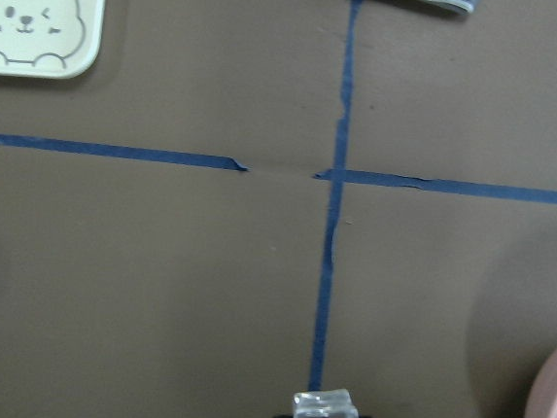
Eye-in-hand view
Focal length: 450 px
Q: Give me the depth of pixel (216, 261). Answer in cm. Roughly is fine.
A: 37 cm
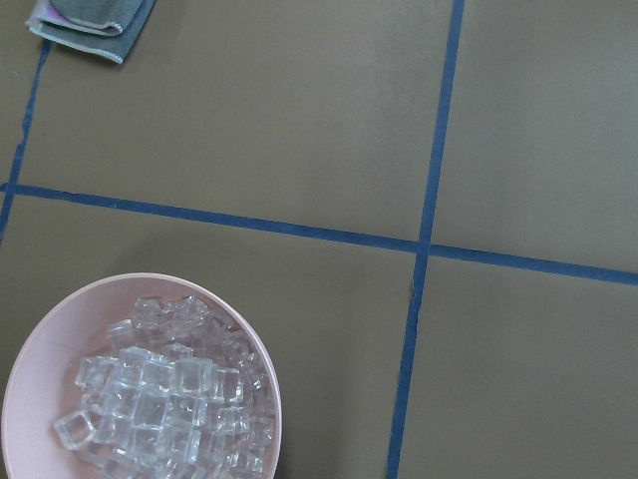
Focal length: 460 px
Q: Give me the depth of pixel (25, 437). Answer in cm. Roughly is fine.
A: 34 cm
